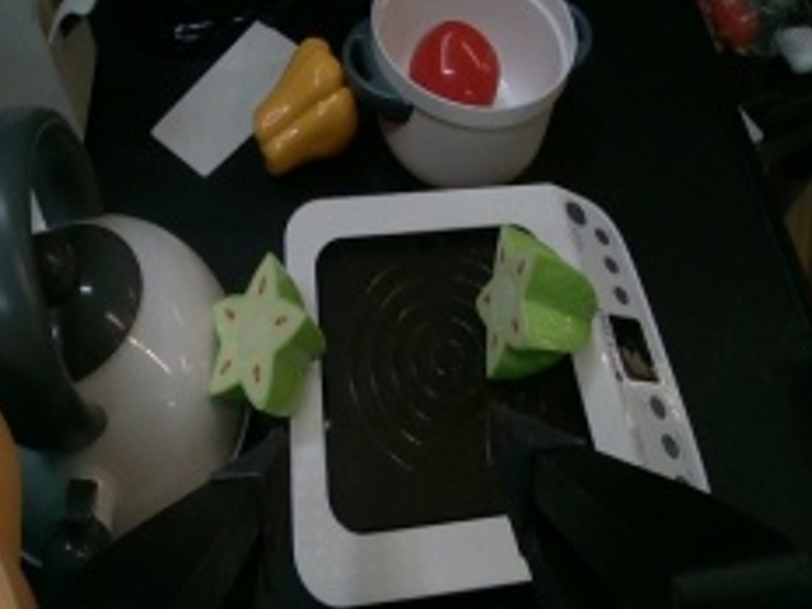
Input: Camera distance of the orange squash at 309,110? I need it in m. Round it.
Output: That's 0.31 meters.
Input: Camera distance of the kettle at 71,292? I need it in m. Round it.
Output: That's 0.20 meters.
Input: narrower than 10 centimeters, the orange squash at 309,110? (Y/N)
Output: Y.
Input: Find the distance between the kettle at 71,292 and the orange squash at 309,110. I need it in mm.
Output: approx 161 millimeters
